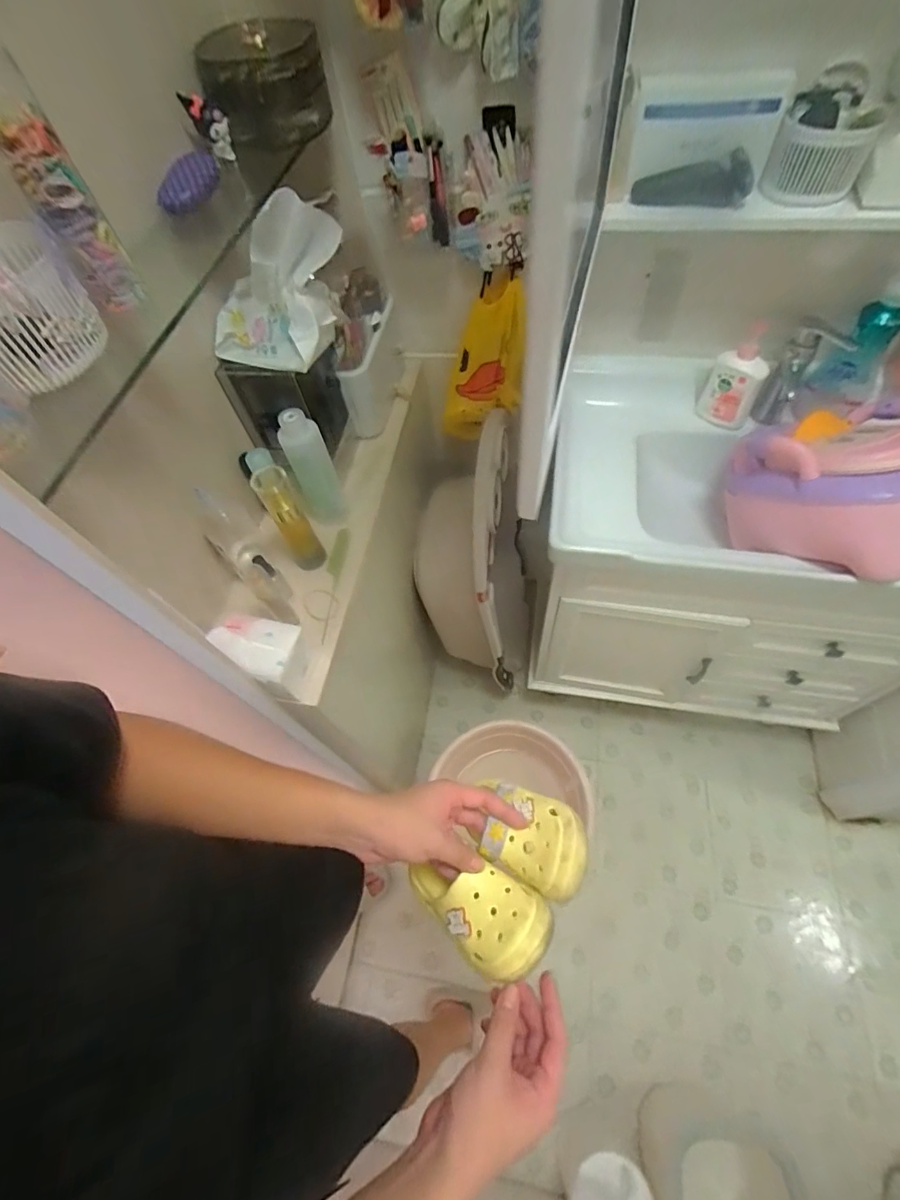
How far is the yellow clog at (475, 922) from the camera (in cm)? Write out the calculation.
Endpoints: (416, 864), (506, 984)
Real size ~ 14.6 cm
Size in the image = sqrt((506 - 416)**2 + (984 - 864)**2) = 150 px
Focal length ~ 500 px
Distance = focal length * real size / size in the image = 500 * 14.6 / 150 = 48.7 cm
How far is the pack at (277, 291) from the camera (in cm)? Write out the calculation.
Endpoints: (319, 205), (257, 368)
Real size ~ 22.6 cm
Size in the image = sqrt((319 - 257)**2 + (368 - 205)**2) = 174 px
Distance = focal length * real size / size in the image = 500 * 22.6 / 174 = 64.9 cm
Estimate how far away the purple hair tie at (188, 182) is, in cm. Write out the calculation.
Endpoints: (159, 206), (217, 161)
Real size ~ 8.1 cm
Size in the image = sqrt((217 - 159)**2 + (206 - 161)**2) = 73 px
Distance = focal length * real size / size in the image = 500 * 8.1 / 73 = 55.5 cm
